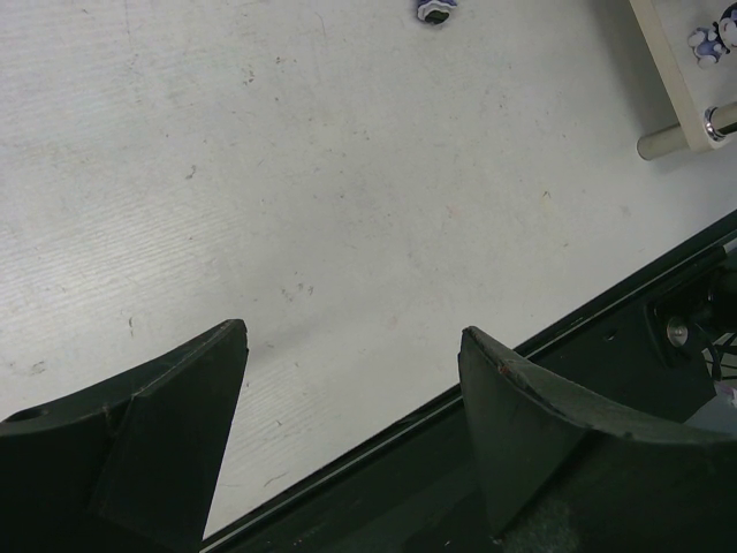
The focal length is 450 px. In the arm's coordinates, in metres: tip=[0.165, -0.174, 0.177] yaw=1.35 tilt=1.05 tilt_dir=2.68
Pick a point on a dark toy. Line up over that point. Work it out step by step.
Dark toy: at (708, 40)
Where the gripper would land: (265, 333)
Error right in the picture ~ 0.352 m
Error up in the picture ~ 0.252 m
Picture right, in the arm's axes = (cos(yaw), sin(yaw)) = (cos(1.35), sin(1.35)) = (0.219, 0.976)
Picture up, in the arm's axes = (-sin(yaw), cos(yaw)) = (-0.976, 0.219)
Move = error right * picture right + error up * picture up = 0.352 * (0.219, 0.976) + 0.252 * (-0.976, 0.219) = (-0.169, 0.399) m
Goal = tip + move = (0.165, -0.174) + (-0.169, 0.399) = (-0.004, 0.225) m
Length of the move = sqrt((-0.169)**2 + 0.399**2) = 0.433 m
Already lined up (within 0.02 m)? 0.433 >= 0.02, so no
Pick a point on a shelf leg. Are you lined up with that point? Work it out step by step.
Shelf leg: at (662, 144)
Where the gripper would land: (265, 333)
Error right in the picture ~ 0.362 m
Error up in the picture ~ 0.182 m
Picture right, in the arm's axes = (cos(yaw), sin(yaw)) = (cos(1.35), sin(1.35)) = (0.219, 0.976)
Picture up, in the arm's axes = (-sin(yaw), cos(yaw)) = (-0.976, 0.219)
Move = error right * picture right + error up * picture up = 0.362 * (0.219, 0.976) + 0.182 * (-0.976, 0.219) = (-0.098, 0.393) m
Goal = tip + move = (0.165, -0.174) + (-0.098, 0.393) = (0.067, 0.219) m
Length of the move = sqrt((-0.098)**2 + 0.393**2) = 0.405 m
Lined up (within 0.02 m)? 0.405 >= 0.02, so no
